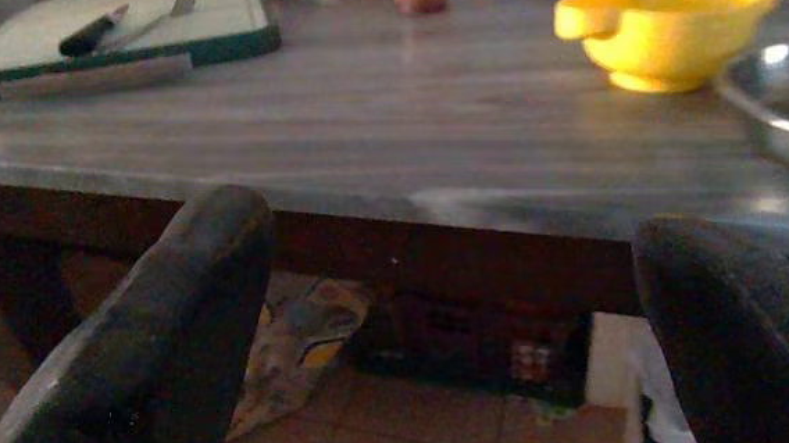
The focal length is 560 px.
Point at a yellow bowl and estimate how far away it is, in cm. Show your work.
Location: (661, 34)
Edges: (557, 34), (753, 34)
Size in pixels = 753 - 557 = 196 px
True size ~ 10.3 cm
Depth = focal length * true size / size in pixels = 560 * 10.3 / 196 = 29.4 cm
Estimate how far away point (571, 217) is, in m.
0.25
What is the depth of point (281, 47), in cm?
50.6
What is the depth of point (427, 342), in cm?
98.4
